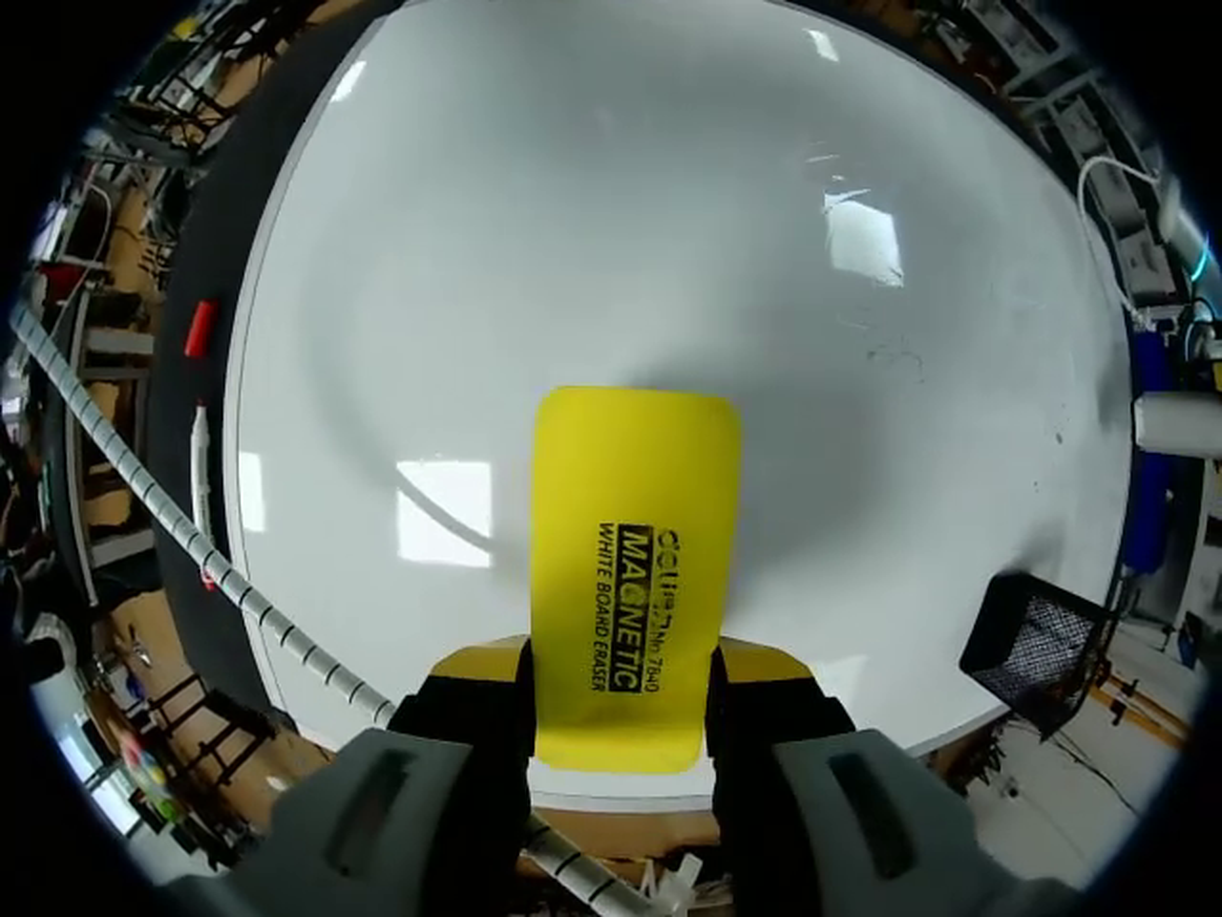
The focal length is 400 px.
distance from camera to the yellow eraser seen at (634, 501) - 87 mm
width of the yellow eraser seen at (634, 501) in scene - 44 mm
